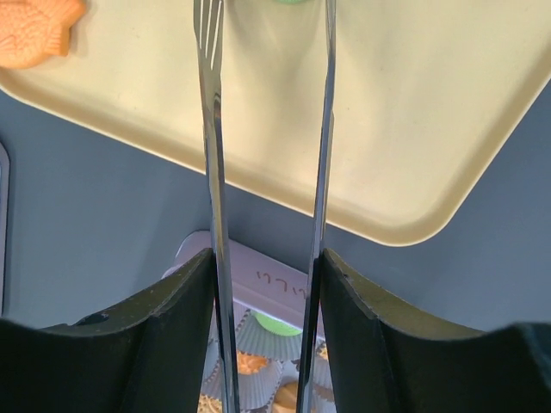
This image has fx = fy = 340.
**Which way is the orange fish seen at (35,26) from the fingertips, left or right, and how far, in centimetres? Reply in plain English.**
The sideways correction needed to align the end effector with the orange fish seen at (35,26) is 12.4 cm left.

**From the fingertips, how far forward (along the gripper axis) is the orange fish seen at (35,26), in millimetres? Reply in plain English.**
The forward offset of the orange fish seen at (35,26) from the gripper's fingertips along the gripper's pointing direction is 109 mm.

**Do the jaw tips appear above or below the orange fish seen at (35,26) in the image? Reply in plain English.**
The jaw tips appear below the orange fish seen at (35,26) in the image.

